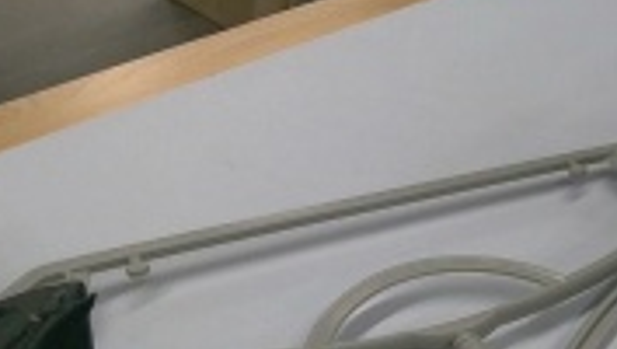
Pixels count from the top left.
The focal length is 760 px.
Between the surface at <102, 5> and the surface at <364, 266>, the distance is 77.2 in.
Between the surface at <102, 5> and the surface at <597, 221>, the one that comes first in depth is the surface at <597, 221>.
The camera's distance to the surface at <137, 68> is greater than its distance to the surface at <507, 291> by 9.0 in.
